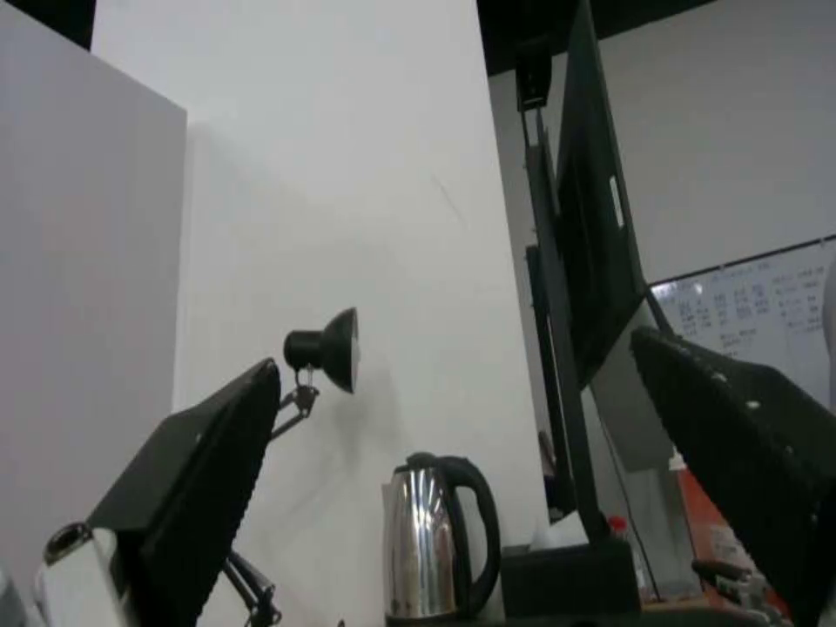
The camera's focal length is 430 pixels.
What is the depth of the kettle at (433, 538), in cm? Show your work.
Actual span ≈ 19.9 cm
Edge pixels: (382, 539), (499, 538)
Apparent span = sqrt((499 - 382)^2 + (539 - 538)^2) = 117 px
Depth = focal length * actual span / apparent span = 430 * 19.9 / 117 = 73.1 cm
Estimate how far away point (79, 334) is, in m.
0.810
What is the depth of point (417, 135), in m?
0.925
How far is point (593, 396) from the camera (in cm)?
194.6
